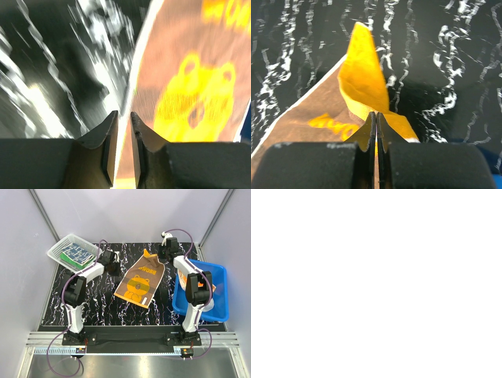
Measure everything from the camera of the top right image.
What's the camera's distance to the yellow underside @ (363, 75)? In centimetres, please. The yellow underside @ (363, 75) sits about 27.8 centimetres away.
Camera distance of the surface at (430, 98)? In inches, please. 10.5 inches, roughly.
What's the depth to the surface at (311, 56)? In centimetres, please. It's 30.8 centimetres away.
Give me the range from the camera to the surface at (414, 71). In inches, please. The depth is 10.9 inches.
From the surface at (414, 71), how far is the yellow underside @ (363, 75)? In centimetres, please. Estimated: 9.3 centimetres.
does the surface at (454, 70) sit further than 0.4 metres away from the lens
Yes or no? no
